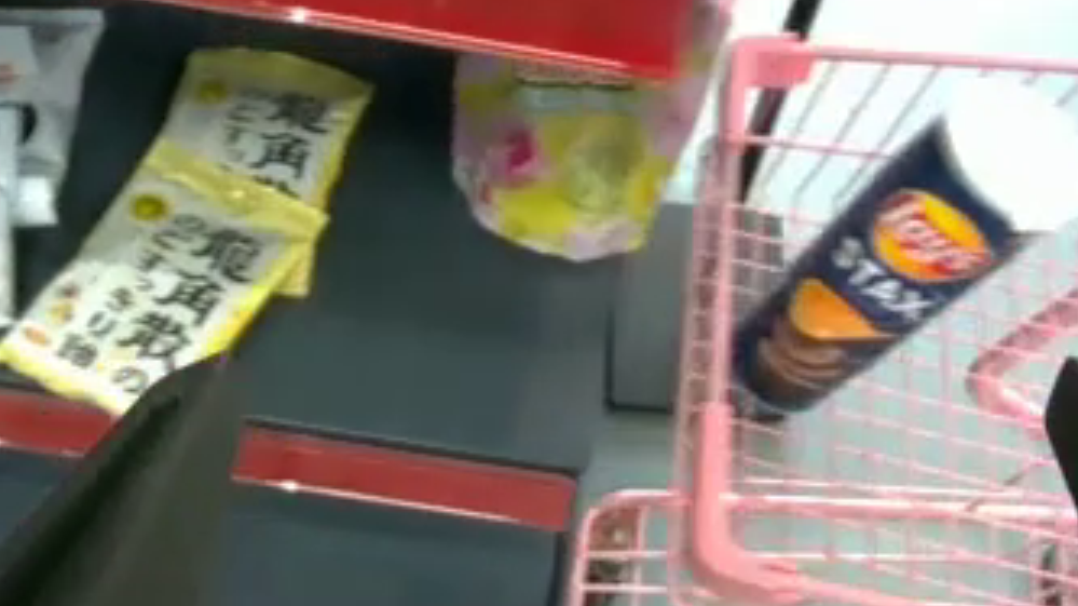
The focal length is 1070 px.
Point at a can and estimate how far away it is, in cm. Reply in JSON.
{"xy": [992, 179], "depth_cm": 42.0}
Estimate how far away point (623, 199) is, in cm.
70.0
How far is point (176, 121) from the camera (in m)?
0.737
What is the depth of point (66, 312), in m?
0.663
